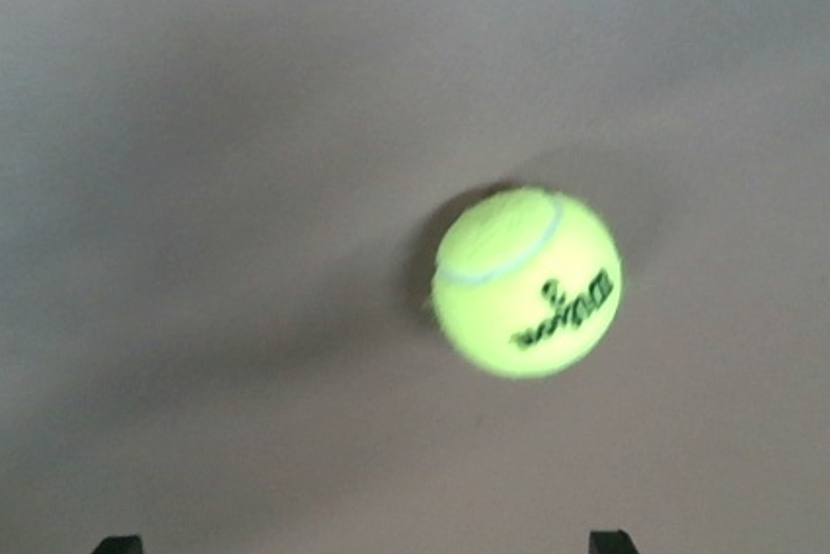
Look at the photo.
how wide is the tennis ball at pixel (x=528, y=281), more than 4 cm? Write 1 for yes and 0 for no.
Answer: 1
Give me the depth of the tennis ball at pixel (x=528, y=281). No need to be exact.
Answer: 25 cm.
